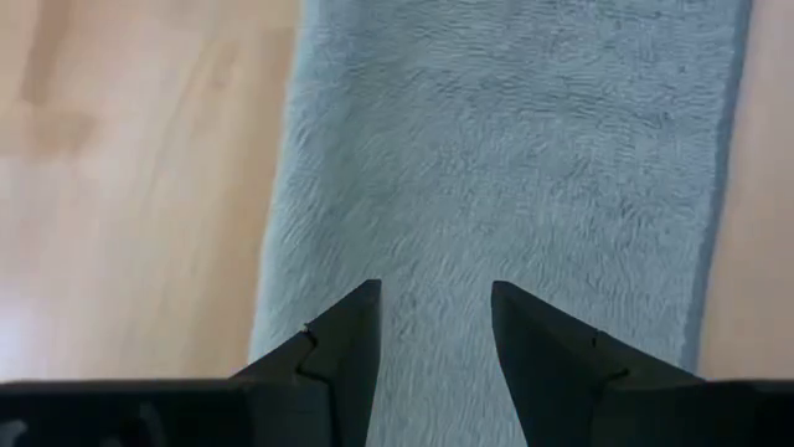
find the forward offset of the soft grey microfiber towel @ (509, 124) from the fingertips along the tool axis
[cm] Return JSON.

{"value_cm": 4.9}

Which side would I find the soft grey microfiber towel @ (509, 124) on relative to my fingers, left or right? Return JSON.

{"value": "right"}

